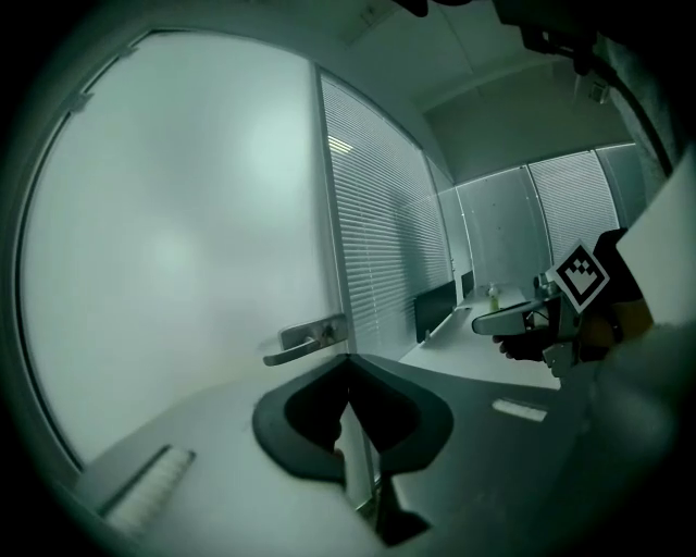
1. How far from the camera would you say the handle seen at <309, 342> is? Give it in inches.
12.9 in
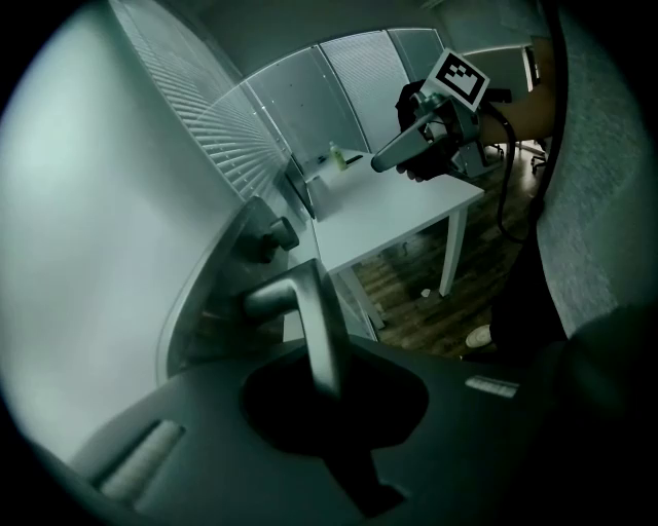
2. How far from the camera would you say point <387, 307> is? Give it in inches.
39.2 in
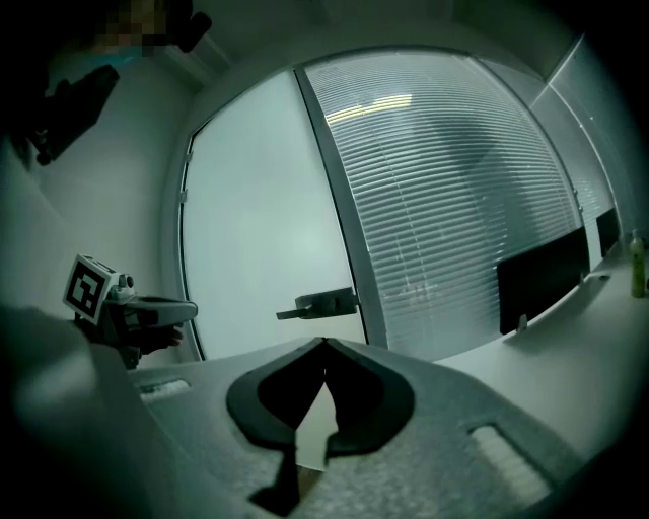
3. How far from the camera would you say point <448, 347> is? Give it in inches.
13.9 in
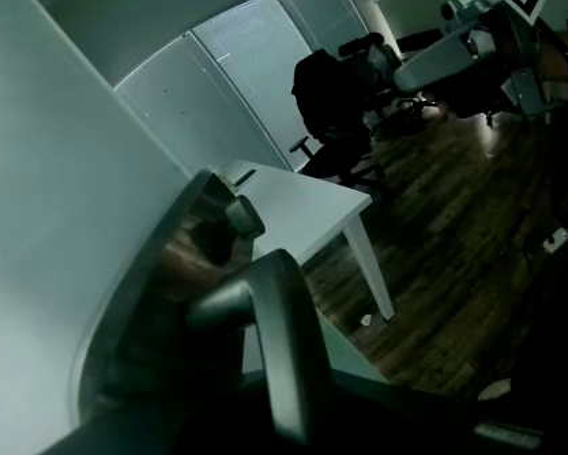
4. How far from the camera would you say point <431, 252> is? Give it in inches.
39.9 in
